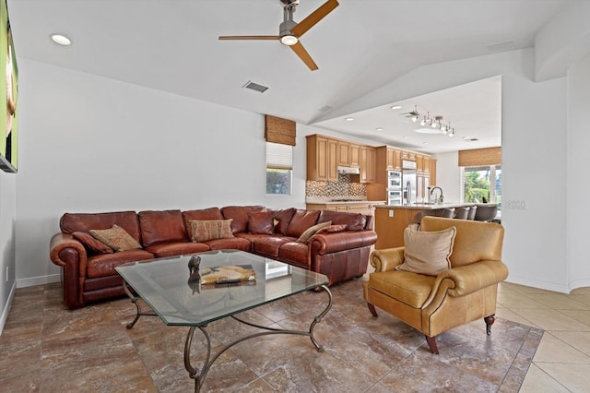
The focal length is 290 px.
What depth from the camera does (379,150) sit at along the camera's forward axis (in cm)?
794

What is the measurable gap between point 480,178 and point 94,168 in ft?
33.2

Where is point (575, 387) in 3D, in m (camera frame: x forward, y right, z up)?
(1.72, 1.68, -1.14)

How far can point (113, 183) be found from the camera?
413cm

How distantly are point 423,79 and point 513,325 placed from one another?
3.61 metres

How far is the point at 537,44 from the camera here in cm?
337

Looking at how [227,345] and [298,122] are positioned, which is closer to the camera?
[227,345]

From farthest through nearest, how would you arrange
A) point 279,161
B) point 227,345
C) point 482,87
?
point 279,161, point 482,87, point 227,345

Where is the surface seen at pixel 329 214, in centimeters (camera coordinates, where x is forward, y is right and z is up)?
(424, 51, -26)

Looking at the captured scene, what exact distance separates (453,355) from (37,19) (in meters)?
4.90

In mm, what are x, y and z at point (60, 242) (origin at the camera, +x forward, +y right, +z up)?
(2854, -2326, -452)

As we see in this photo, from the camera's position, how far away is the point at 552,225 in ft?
11.5

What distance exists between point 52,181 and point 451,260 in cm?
468

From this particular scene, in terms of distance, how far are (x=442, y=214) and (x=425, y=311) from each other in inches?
142

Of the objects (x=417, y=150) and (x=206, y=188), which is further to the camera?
(x=417, y=150)

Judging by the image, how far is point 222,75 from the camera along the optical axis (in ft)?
14.2

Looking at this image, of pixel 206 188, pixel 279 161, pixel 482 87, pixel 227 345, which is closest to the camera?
pixel 227 345

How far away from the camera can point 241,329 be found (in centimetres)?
244

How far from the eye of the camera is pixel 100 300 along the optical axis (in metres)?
3.01

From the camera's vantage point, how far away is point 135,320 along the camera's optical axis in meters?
2.47

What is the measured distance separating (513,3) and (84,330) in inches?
200

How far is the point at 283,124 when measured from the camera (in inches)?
237
